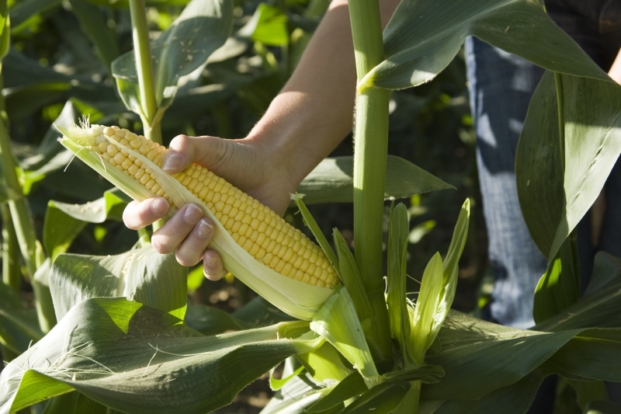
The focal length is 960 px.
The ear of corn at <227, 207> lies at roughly 64.0 centimetres from the camera.
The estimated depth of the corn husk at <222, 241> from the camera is 64.3 centimetres.
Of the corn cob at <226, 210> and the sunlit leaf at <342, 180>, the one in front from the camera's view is the corn cob.
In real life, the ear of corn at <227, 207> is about 21.3 centimetres long.
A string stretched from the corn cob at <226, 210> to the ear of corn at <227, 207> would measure 0.2 centimetres.
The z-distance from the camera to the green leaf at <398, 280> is 63.7 centimetres.
